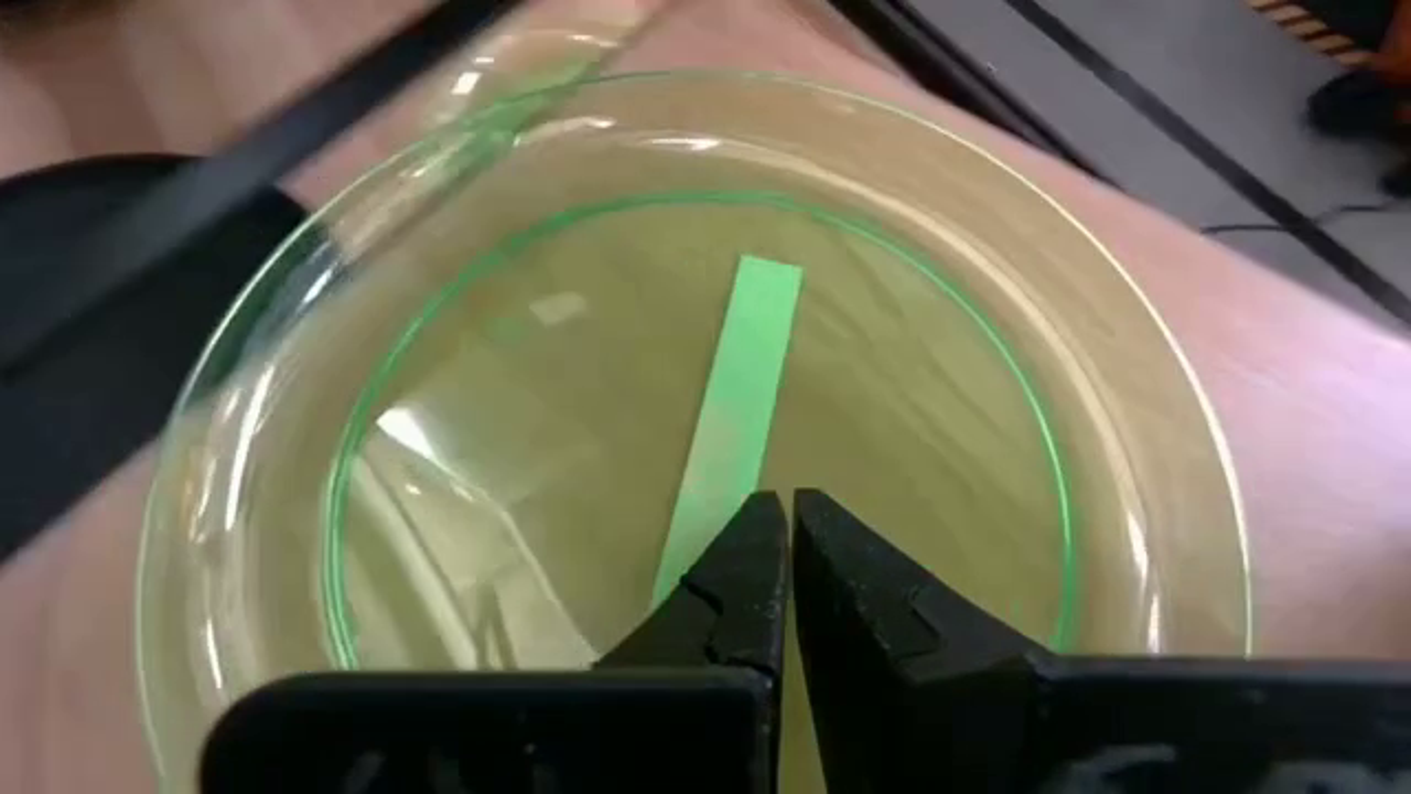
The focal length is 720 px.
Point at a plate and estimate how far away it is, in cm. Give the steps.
Position in the image: (563, 420)
Endpoints: (163, 455), (1170, 335)
Size in pixels = sqrt((1170 - 163)**2 + (455 - 335)**2) = 1014 px
True size ~ 17.2 cm
Distance = focal length * true size / size in pixels = 720 * 17.2 / 1014 = 12.2 cm
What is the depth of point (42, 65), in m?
0.35
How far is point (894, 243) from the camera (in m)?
0.14
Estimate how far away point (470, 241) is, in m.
0.14
